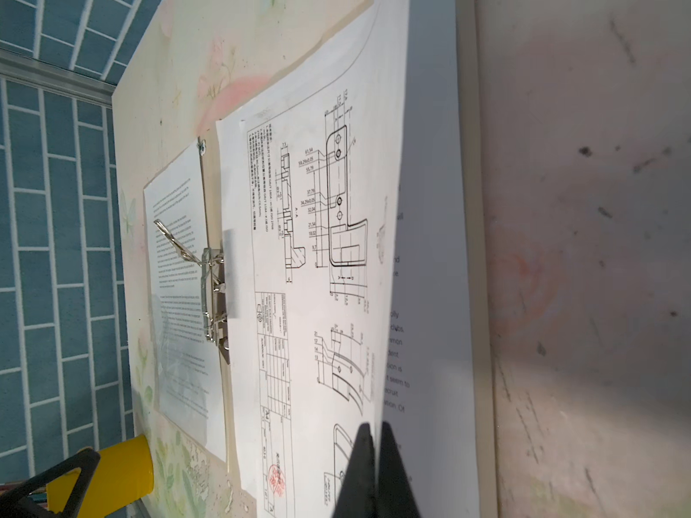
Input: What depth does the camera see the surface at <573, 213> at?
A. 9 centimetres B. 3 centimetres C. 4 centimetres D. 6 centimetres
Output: A.
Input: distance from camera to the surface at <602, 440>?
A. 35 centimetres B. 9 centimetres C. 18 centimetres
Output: B.
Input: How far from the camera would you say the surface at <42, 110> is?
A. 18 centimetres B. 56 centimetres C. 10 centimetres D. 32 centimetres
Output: B.
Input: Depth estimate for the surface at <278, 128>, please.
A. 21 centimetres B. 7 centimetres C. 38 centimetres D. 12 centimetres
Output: A.
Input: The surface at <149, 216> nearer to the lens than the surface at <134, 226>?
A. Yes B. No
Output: A.
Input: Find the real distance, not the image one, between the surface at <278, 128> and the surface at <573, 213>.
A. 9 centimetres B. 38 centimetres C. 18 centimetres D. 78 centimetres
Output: C.
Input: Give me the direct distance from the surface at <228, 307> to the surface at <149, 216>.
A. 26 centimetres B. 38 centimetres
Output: A.
